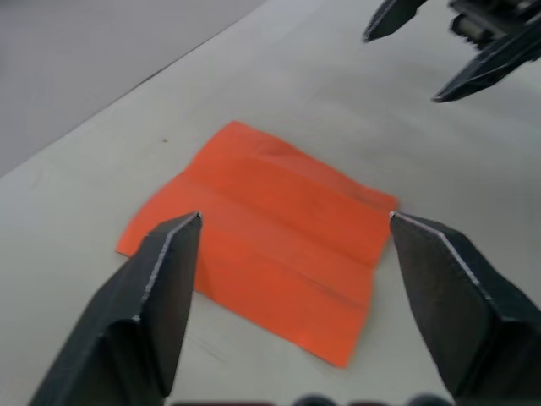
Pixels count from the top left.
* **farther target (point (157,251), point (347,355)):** Point (347,355).
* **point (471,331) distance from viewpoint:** 6.3 centimetres.
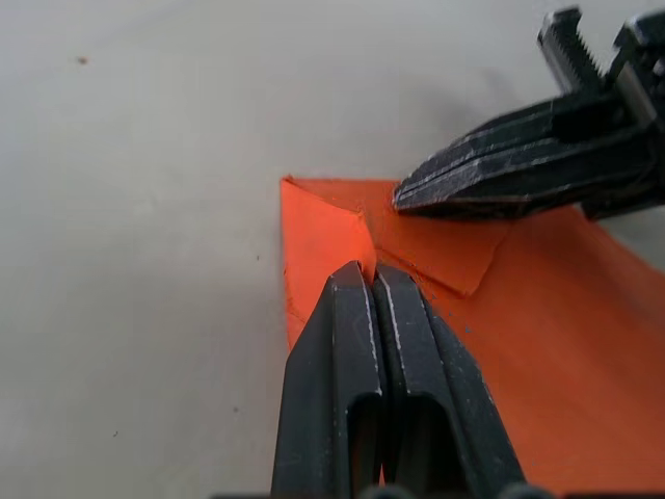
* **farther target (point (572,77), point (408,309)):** Point (572,77).
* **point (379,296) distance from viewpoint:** 7.6 centimetres.
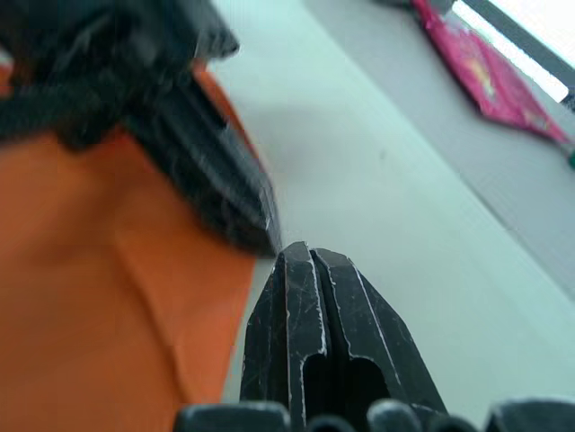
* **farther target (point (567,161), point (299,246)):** Point (567,161).
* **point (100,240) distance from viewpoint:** 12.5 centimetres.
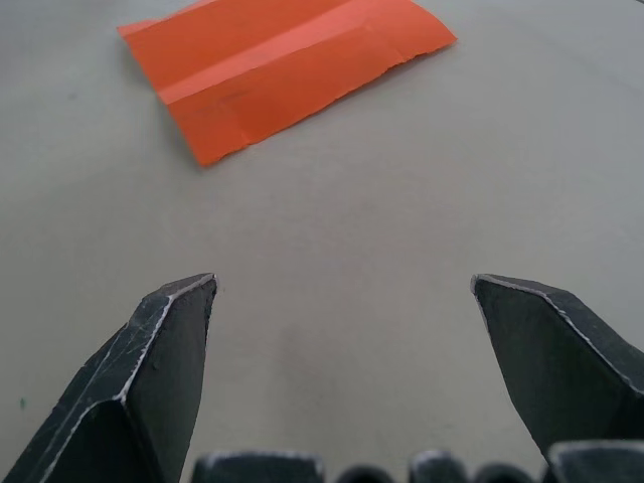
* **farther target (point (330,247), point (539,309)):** Point (330,247).
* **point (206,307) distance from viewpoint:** 9.8 centimetres.
